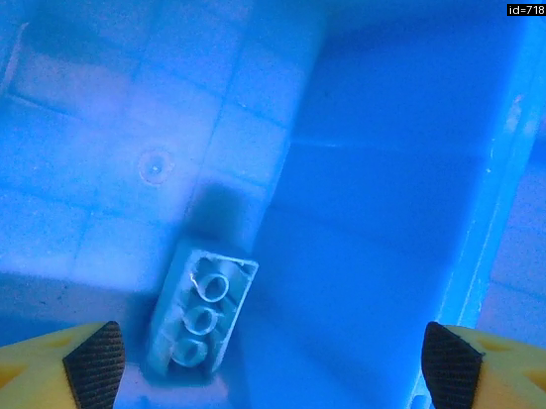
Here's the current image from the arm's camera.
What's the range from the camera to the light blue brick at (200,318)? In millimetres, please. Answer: 172
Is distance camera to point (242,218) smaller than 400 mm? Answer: Yes
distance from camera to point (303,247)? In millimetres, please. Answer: 166
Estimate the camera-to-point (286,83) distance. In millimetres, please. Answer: 199
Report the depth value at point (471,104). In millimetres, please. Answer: 117
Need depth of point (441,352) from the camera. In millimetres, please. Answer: 86
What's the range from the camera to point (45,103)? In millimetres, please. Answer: 147
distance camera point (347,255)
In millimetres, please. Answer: 143
